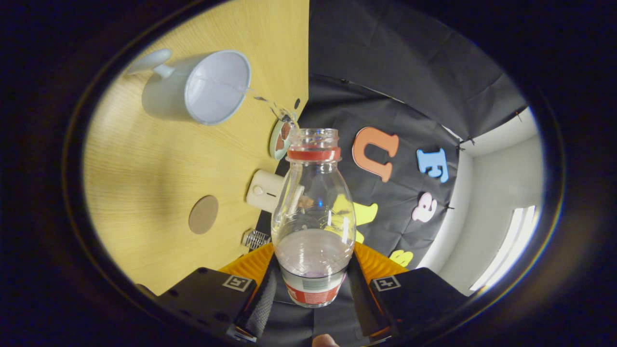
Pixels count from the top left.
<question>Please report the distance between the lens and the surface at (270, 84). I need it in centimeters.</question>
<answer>39.2 cm</answer>
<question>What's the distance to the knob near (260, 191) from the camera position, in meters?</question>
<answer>0.461 m</answer>
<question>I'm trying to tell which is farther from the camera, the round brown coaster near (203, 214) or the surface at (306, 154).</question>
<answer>The round brown coaster near (203, 214)</answer>
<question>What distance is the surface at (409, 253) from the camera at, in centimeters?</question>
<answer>92.5 cm</answer>
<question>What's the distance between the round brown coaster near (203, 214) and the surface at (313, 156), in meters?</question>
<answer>0.389 m</answer>
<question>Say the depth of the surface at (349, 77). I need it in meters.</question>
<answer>0.742 m</answer>
